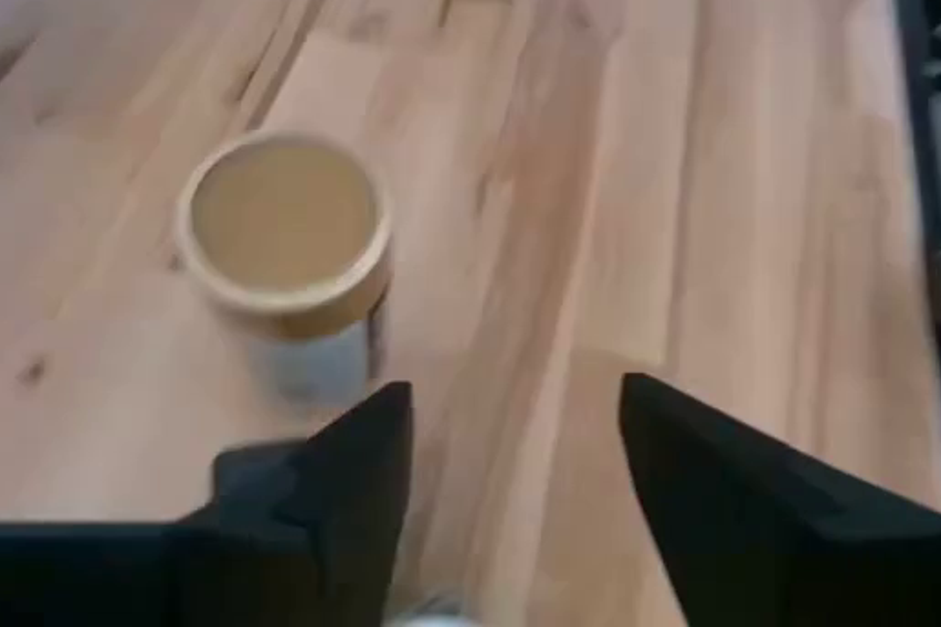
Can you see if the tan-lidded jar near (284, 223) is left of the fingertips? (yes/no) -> yes
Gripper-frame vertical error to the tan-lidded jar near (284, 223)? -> 0.021 m up
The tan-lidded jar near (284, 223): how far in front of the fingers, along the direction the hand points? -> around 0.063 m
